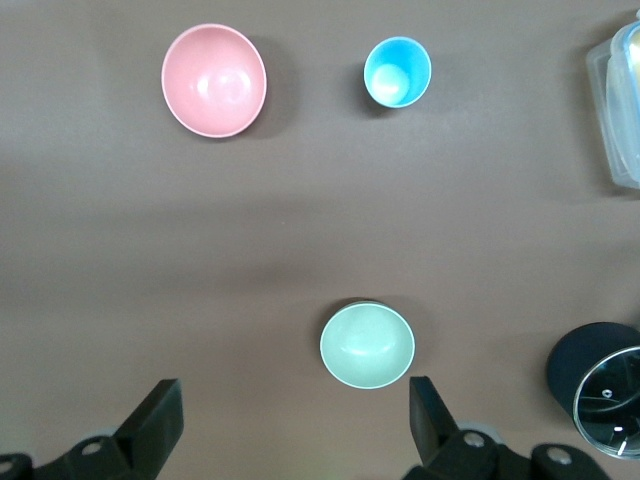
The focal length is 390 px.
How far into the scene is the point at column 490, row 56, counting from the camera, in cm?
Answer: roughly 50 cm
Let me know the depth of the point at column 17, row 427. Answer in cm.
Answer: roughly 70 cm
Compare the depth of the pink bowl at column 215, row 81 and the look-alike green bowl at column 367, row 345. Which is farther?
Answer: the look-alike green bowl
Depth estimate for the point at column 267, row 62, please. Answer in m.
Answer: roughly 0.52 m
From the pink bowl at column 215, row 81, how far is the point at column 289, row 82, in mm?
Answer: roughly 101 mm
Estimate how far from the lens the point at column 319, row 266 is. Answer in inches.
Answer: roughly 23 in
